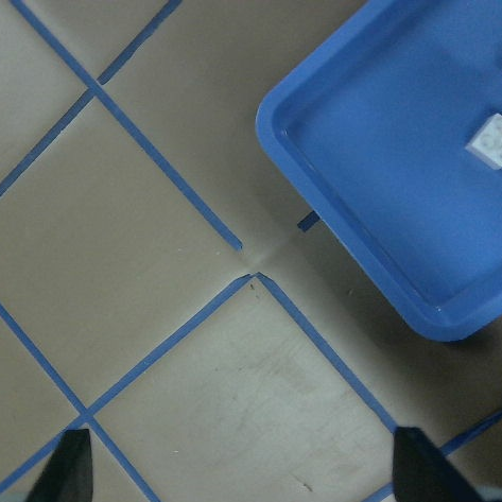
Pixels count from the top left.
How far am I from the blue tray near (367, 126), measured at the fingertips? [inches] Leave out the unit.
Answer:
14.4
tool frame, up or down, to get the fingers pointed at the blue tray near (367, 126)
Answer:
up
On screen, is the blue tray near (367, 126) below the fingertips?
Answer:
no
